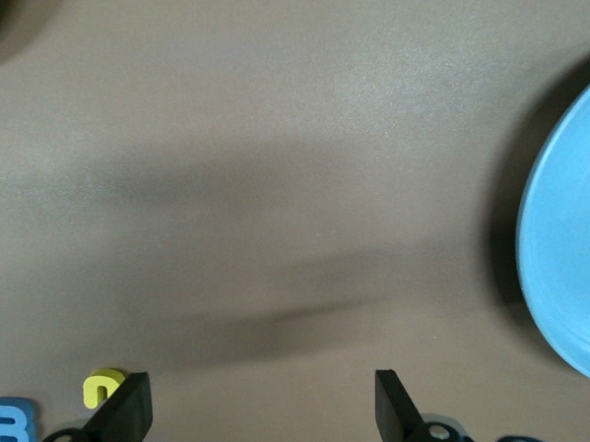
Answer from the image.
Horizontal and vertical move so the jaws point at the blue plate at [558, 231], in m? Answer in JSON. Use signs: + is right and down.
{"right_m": 0.156, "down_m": -0.058}
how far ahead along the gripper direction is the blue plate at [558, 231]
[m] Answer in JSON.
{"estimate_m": 0.044}
